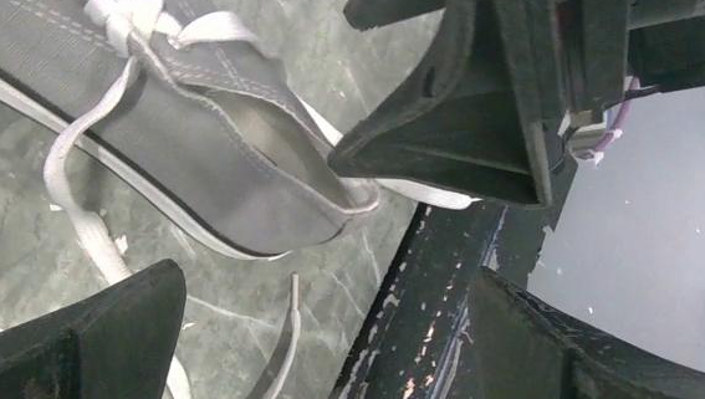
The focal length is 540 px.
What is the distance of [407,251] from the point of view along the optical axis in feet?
1.049

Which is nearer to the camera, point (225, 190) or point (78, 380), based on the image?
point (78, 380)

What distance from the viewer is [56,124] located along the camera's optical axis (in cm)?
19.4

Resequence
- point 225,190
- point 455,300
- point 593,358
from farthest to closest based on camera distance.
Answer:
1. point 455,300
2. point 225,190
3. point 593,358

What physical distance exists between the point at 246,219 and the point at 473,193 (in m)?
0.093

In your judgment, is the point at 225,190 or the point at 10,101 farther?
the point at 225,190

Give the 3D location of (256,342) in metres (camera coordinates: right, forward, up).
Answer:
(-0.046, 0.256, -0.069)

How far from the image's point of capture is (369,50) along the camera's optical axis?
30.9 centimetres

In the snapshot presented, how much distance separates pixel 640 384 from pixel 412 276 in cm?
25.1

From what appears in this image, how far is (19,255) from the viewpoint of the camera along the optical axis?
197 millimetres

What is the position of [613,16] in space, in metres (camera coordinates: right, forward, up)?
(0.063, 0.131, 0.044)

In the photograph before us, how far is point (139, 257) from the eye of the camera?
224 millimetres

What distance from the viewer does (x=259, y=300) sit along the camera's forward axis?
0.846 ft

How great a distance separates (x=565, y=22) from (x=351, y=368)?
211 millimetres

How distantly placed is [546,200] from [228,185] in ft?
0.394

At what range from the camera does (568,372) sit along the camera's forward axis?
84mm

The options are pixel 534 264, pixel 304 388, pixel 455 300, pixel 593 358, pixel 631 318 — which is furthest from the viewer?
pixel 631 318

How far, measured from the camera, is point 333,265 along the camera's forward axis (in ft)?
0.938

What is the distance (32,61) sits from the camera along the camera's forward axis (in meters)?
0.177

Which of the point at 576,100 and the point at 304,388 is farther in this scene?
the point at 304,388

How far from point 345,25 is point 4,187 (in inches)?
7.31

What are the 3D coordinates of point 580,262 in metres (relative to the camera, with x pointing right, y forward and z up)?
(0.184, 0.433, -0.051)

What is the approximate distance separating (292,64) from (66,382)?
0.703 feet
